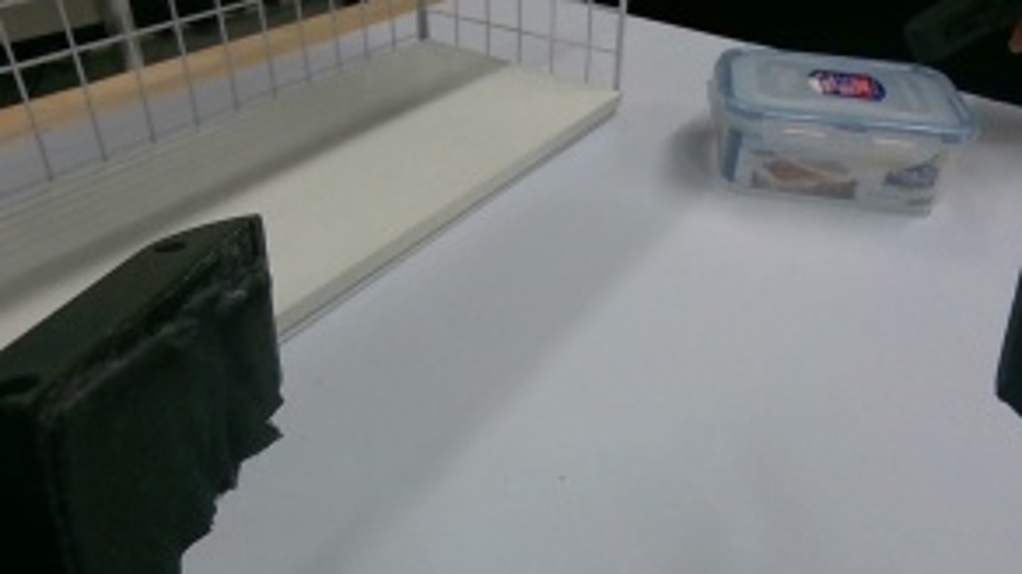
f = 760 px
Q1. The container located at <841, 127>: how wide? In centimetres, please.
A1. That'd be about 11.6 cm.

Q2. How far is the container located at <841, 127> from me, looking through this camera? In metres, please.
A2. 0.366 m from the camera.

